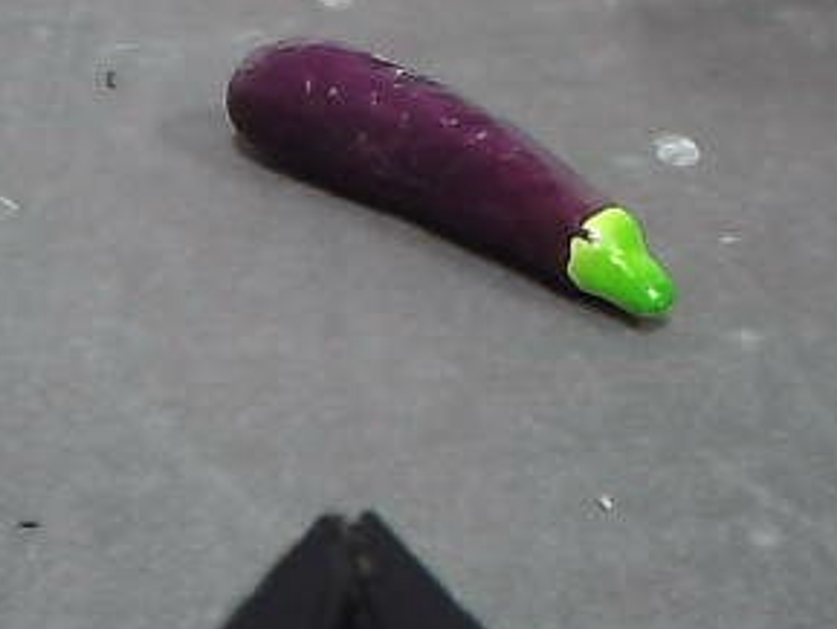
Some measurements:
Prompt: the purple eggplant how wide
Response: Around 0.040m.

